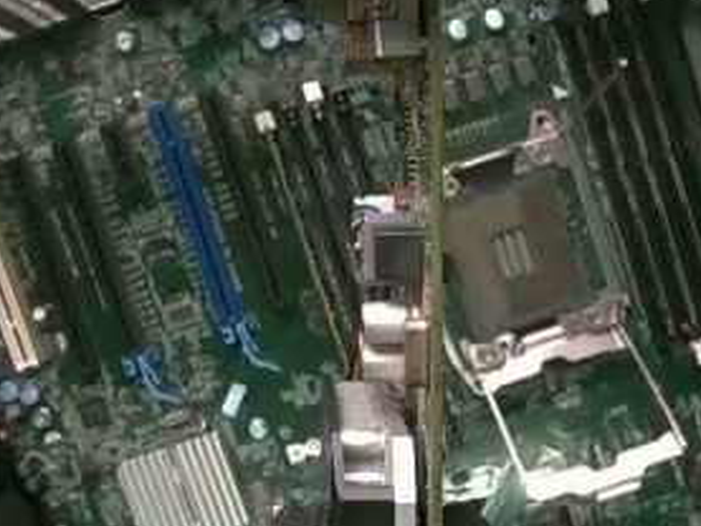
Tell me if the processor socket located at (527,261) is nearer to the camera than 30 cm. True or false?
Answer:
false
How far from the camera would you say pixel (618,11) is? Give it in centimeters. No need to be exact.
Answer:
It's about 40 cm away.
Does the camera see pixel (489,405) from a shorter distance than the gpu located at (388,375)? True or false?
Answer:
false
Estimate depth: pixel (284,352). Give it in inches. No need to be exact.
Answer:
Roughly 16 in.
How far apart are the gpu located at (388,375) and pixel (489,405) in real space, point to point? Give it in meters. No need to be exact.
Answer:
0.26 m
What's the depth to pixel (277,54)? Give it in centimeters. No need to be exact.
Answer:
That's 40 cm.
